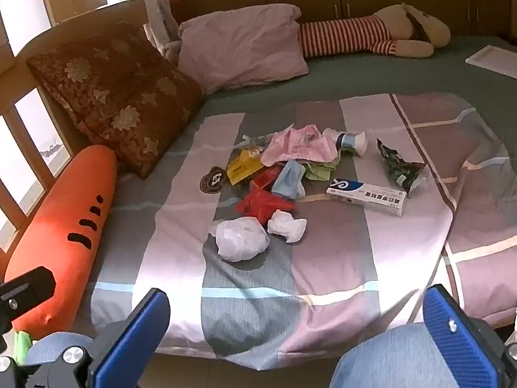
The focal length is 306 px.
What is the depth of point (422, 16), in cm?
107.3
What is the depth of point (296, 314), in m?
0.392
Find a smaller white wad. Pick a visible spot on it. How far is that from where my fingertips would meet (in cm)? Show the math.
Where the fingertips would meet: at (300, 287), depth: about 12.9 cm
Smaller white wad: at (286, 226), depth: about 47.7 cm
Ahead = object depth - fingertip depth = 47.7 - 12.9 = 34.8 cm
Right of the fingertips: about -2.0 cm
Down from the fingertips: about 0.1 cm
Straight-line distance = sqrt(ahead^2 + right^2 + down^2) = sqrt(34.8^2 + (-2.0)^2 + 0.1^2) = 34.9 cm
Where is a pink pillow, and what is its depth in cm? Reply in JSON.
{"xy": [243, 44], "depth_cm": 101.9}
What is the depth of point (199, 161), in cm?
70.2
